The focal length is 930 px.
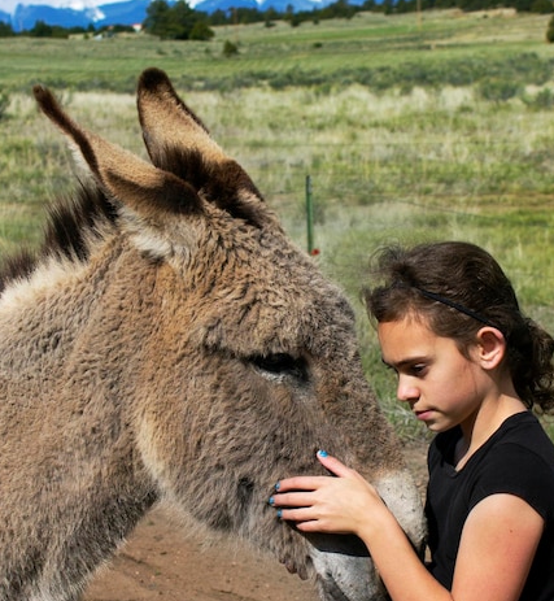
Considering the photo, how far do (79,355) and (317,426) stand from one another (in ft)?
2.56

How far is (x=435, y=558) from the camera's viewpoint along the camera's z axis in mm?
2875

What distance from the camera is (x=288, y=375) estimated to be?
2.81 metres

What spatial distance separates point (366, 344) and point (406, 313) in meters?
5.62

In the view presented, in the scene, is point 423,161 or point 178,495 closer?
point 178,495

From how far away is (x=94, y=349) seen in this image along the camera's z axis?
9.54 feet

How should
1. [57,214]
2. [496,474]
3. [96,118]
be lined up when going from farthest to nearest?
[96,118]
[57,214]
[496,474]

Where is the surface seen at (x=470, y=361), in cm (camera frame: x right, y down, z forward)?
(56, 18, 270)

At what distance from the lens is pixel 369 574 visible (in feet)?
8.88

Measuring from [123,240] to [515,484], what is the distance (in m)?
1.41

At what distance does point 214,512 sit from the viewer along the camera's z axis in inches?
114

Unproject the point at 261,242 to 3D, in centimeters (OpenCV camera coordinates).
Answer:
(-5, -18, 293)

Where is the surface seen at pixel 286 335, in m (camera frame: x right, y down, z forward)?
(0.03, 0.10, 2.75)

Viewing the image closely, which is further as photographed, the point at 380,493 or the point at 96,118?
the point at 96,118

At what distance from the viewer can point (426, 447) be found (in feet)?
23.0

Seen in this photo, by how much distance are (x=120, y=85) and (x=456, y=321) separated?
3661 centimetres

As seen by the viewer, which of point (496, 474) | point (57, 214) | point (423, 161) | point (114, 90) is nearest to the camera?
point (496, 474)

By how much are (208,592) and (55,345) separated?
3.10m

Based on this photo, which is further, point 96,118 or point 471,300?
point 96,118

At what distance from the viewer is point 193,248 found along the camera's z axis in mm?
2850

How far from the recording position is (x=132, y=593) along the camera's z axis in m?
5.53

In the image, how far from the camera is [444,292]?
2.72 m

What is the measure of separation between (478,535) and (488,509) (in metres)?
0.07
